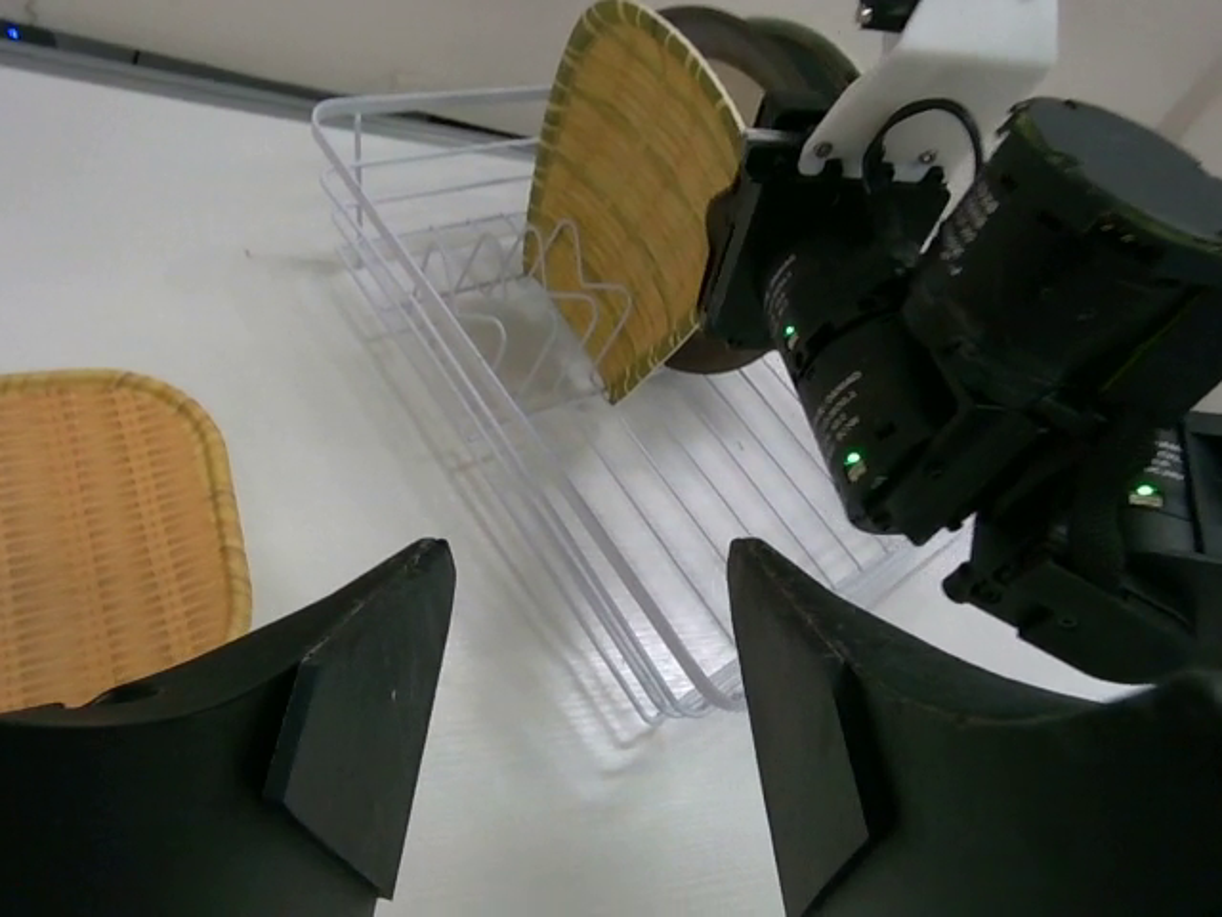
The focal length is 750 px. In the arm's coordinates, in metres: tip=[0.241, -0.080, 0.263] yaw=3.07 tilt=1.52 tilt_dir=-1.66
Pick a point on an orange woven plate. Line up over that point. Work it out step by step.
Orange woven plate: pixel (98, 528)
Going straight down, the gripper lands at: (425, 814)
Offset right in the image ≈ -0.175 m
Offset up in the image ≈ 0.115 m
Image right, in the arm's axes = (cos(yaw), sin(yaw)) = (cos(3.07), sin(3.07)) = (-0.997, 0.072)
Image up, in the arm's axes = (-sin(yaw), cos(yaw)) = (-0.072, -0.997)
Move = offset right * image right + offset up * image up = -0.175 * (-0.997, 0.072) + 0.115 * (-0.072, -0.997) = (0.166, -0.127) m
Target = tip + move = (0.241, -0.080) + (0.166, -0.127) = (0.407, -0.207) m
Length of the move = sqrt(0.166^2 + (-0.127)^2) = 0.209 m
Lined up to begin with (within 0.02 m)? 0.209 >= 0.02, so no
